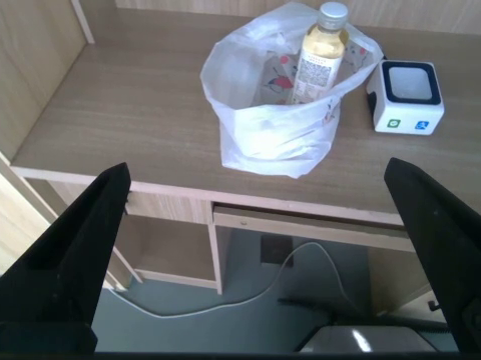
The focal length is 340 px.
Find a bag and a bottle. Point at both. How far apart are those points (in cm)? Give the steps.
Bag: at (278, 136), depth: about 44.7 cm
Bottle: at (322, 48), depth: about 46.8 cm
Offset in the image plane: about 14.4 cm
Depth offset = 46.8 - 44.7 = 2.1 cm
Straight-line distance = sqrt(offset in the image plane^2 + depth offset^2) = sqrt(14.4^2 + 2.1^2) = 14.6 cm
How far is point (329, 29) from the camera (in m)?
0.449
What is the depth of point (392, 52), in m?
0.678
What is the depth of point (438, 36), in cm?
70.7
